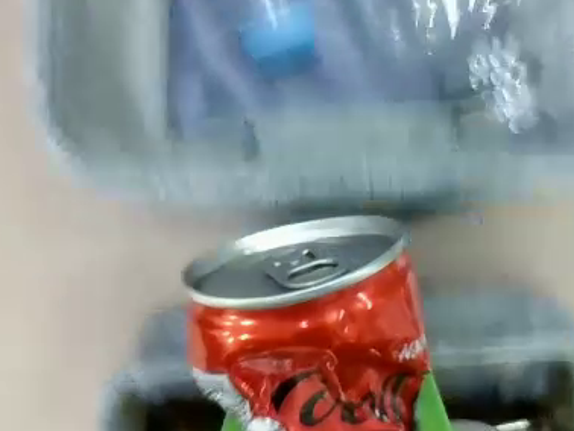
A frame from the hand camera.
The dented red drink can at (316, 402) lies at roughly 4.7 inches from the camera.
The camera is separated from the spot at pixel (11, 308) by 11.1 inches.
The spot at pixel (517, 175) sits 6.4 inches from the camera.
